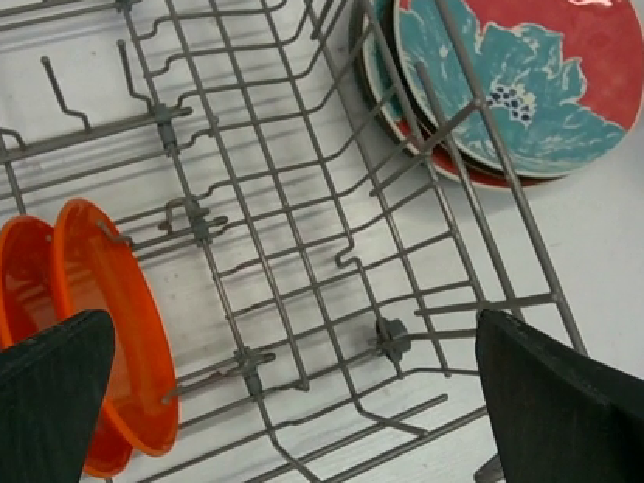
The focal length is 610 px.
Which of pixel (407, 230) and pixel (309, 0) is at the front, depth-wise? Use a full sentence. Between pixel (407, 230) and pixel (309, 0), the one more in the foreground is pixel (309, 0).
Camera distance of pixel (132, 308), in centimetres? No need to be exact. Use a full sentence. Measured from the camera, pixel (132, 308) is 39 cm away.
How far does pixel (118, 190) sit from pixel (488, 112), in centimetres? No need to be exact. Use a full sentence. The vector from pixel (488, 112) to pixel (118, 190) has a length of 29 cm.
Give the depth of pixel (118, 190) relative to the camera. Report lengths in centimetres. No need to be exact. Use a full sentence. In camera coordinates, pixel (118, 190) has a depth of 44 cm.
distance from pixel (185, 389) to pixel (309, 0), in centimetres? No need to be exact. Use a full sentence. Pixel (185, 389) and pixel (309, 0) sit about 28 cm from each other.
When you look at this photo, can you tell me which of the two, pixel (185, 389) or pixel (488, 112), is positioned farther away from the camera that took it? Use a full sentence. Between pixel (185, 389) and pixel (488, 112), the greater distance from the camera belongs to pixel (185, 389).
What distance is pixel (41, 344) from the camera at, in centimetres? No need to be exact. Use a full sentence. The range from the camera to pixel (41, 344) is 12 cm.
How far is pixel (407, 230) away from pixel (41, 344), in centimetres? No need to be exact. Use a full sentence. The distance of pixel (407, 230) from pixel (41, 344) is about 41 cm.
